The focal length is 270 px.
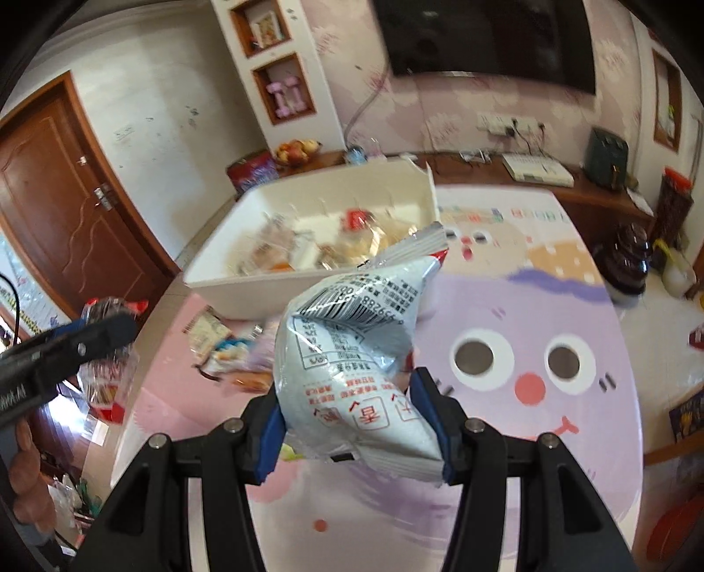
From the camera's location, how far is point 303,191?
0.431 m

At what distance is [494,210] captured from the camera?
0.372m

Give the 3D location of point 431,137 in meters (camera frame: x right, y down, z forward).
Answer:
(0.421, -0.883, 1.202)

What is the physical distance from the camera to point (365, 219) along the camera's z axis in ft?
1.253

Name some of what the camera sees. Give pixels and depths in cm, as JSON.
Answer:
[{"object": "puffed white-and-grey snack bag", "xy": [352, 334], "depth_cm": 9.4}]

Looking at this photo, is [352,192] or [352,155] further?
[352,155]

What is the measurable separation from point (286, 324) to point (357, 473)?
17.7 cm

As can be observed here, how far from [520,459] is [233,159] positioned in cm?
297.6

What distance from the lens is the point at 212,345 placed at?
0.319 metres

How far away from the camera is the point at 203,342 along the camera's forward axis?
32.5 cm

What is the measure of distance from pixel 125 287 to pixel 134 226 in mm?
484

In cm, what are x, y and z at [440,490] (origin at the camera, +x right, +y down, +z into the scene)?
(7.0, 15.1, 17.0)

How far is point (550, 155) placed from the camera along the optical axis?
3.291ft

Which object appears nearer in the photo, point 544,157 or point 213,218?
point 544,157

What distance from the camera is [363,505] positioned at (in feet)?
0.579

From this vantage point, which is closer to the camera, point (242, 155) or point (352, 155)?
point (352, 155)

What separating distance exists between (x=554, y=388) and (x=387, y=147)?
147.3 centimetres

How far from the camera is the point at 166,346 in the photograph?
0.360 metres
